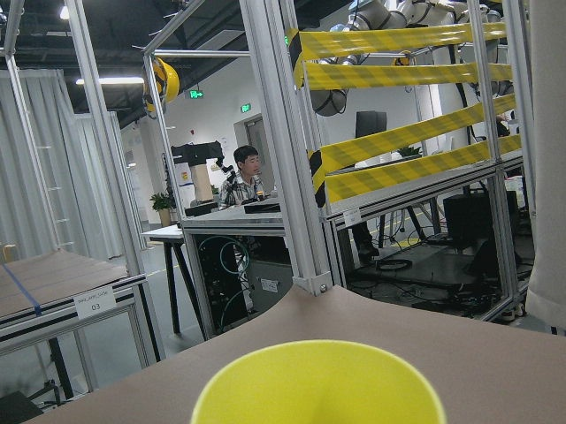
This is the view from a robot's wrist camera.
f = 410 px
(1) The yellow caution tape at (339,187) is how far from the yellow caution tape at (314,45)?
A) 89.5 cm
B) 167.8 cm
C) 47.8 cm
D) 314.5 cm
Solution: C) 47.8 cm
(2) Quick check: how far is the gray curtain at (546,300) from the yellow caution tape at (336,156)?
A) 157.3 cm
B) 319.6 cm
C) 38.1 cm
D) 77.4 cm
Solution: D) 77.4 cm
